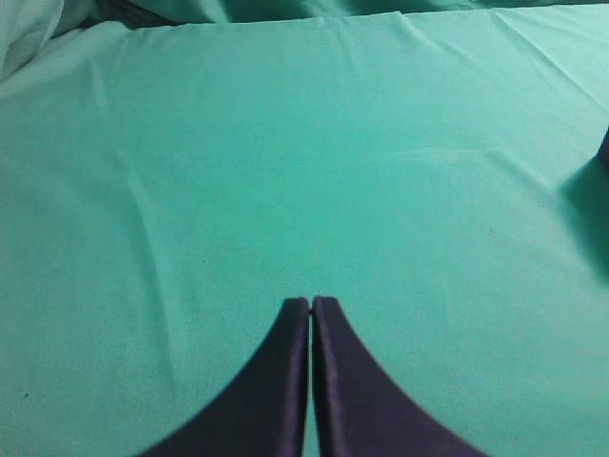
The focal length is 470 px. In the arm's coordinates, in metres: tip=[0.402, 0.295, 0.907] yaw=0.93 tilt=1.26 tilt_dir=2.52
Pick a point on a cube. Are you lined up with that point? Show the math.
Cube: pixel (604, 151)
Spot straight below the gripper: below the picture
Offset right in the picture ~ 0.223 m
Offset up in the picture ~ 0.243 m
Picture right, in the arm's axes = (cos(yaw), sin(yaw)) = (cos(0.93), sin(0.93)) = (0.598, 0.802)
Picture up, in the arm's axes = (-sin(yaw), cos(yaw)) = (-0.802, 0.598)
Move = offset right * picture right + offset up * picture up = 0.223 * (0.598, 0.802) + 0.243 * (-0.802, 0.598) = (-0.062, 0.324) m
New position = tip + move = (0.402, 0.295) + (-0.062, 0.324) = (0.340, 0.619) m
Length of the move = sqrt((-0.062)**2 + 0.324**2) = 0.330 m
Lined up (within 0.02 m)? 0.330 >= 0.02, so no
